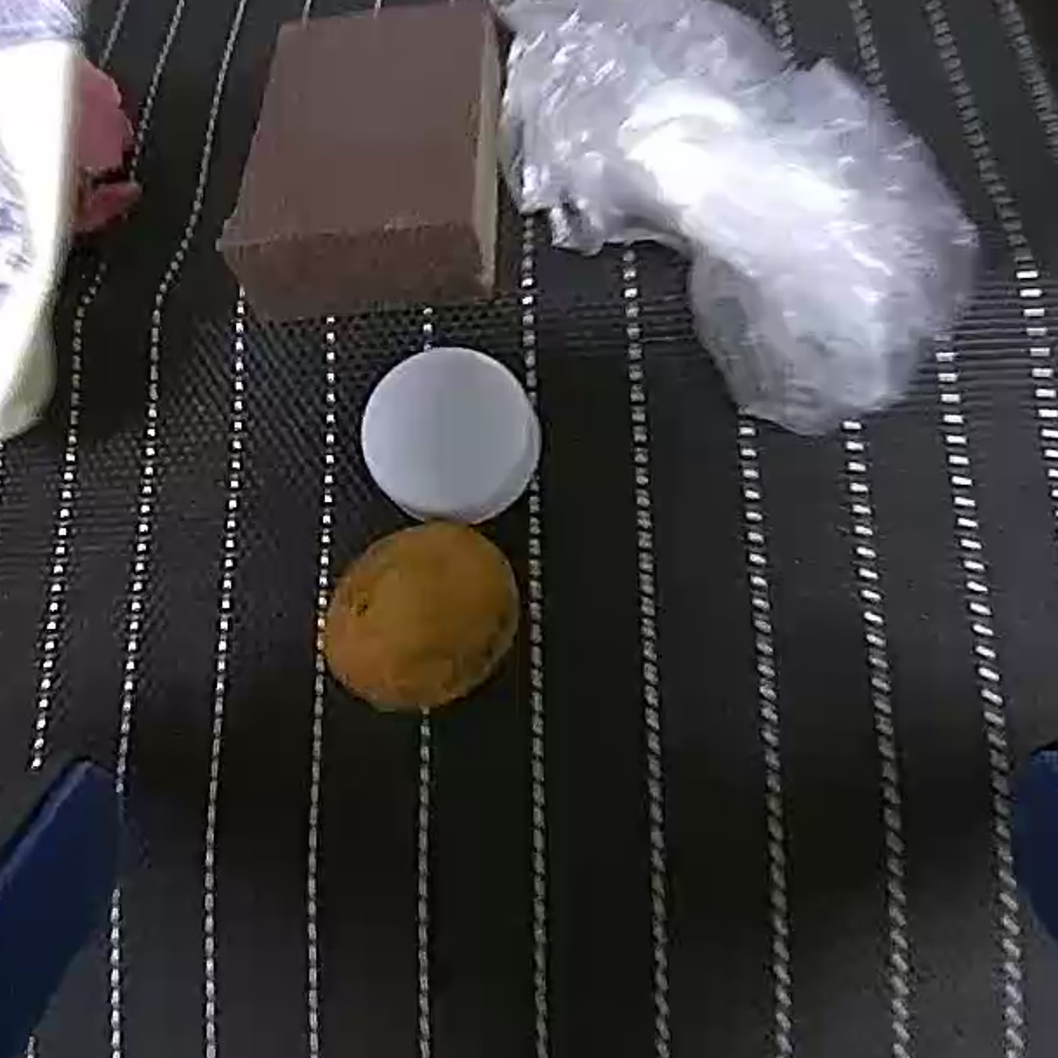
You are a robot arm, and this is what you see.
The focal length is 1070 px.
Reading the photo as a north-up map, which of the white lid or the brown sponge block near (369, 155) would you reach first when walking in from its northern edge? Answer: the brown sponge block
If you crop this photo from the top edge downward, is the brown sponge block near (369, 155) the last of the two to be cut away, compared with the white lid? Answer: no
